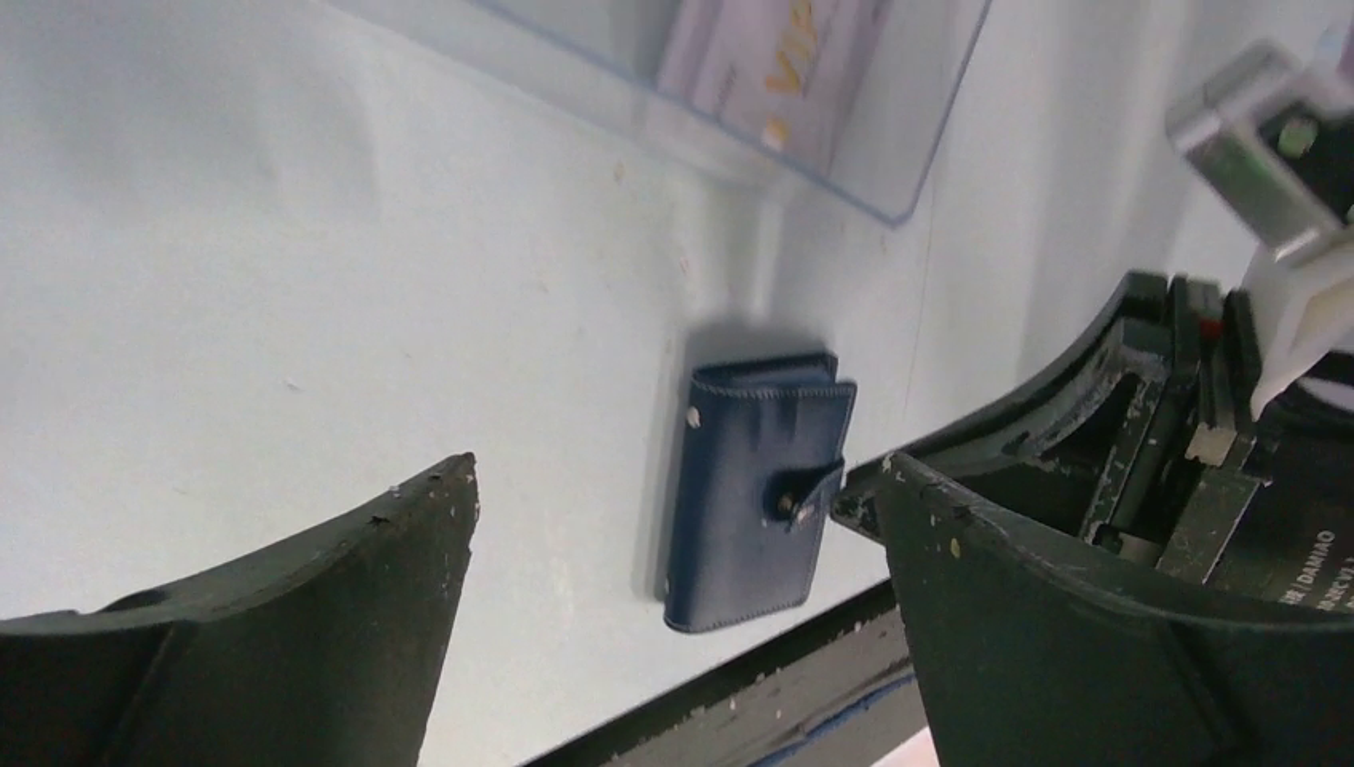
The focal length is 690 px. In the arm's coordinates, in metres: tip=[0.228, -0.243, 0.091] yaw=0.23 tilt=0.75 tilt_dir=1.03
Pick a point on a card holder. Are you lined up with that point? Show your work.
Card holder: at (768, 406)
Going straight down, the gripper lands at: (529, 367)
Error right in the image ≈ 0.085 m
Error up in the image ≈ -0.027 m
Image right, in the arm's axes = (cos(yaw), sin(yaw)) = (cos(0.23), sin(0.23)) = (0.974, 0.228)
Image up, in the arm's axes = (-sin(yaw), cos(yaw)) = (-0.228, 0.974)
Move = error right × image right + error up × image up = 0.085 × (0.974, 0.228) + (-0.027) × (-0.228, 0.974) = (0.089, -0.007) m
Target = tip + move = (0.228, -0.243) + (0.089, -0.007) = (0.317, -0.250) m
Distance to move = √(0.089² + (-0.007)²) = 0.089 m
Lined up (within 0.02 m)? 0.089 ≥ 0.02, so no
